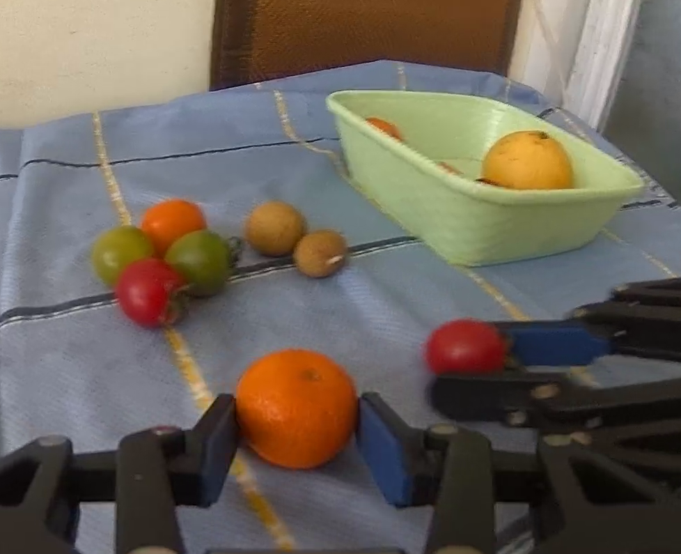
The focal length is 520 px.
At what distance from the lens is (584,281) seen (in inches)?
11.11

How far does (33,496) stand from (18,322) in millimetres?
147

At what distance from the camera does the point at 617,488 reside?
0.251 ft

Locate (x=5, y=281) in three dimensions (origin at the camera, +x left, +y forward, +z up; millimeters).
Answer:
(155, 204, -2)

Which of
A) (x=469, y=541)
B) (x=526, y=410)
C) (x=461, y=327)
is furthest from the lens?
(x=461, y=327)

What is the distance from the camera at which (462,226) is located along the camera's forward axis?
0.836 ft

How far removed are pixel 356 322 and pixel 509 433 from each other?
0.080m

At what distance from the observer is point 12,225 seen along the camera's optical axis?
0.794ft

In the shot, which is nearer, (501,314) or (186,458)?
(186,458)

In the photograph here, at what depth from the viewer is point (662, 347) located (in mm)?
170

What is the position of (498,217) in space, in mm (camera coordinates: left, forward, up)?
(-77, 244, 29)

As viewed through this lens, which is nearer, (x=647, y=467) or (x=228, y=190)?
(x=647, y=467)

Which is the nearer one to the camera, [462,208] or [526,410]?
[526,410]

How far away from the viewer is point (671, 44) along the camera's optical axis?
463 mm

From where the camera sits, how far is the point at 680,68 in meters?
0.464

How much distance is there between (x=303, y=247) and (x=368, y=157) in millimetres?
93

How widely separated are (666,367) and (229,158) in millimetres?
310

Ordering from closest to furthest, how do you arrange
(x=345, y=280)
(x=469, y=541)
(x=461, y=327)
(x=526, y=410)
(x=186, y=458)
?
(x=469, y=541)
(x=186, y=458)
(x=526, y=410)
(x=461, y=327)
(x=345, y=280)

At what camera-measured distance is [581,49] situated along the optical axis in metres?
0.567

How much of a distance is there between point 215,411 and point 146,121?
33.5 centimetres

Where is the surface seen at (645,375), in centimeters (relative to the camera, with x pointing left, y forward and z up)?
(-15.1, 22.0, -4.7)

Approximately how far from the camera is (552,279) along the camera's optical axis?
27.7 cm

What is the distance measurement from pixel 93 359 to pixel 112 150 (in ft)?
0.741
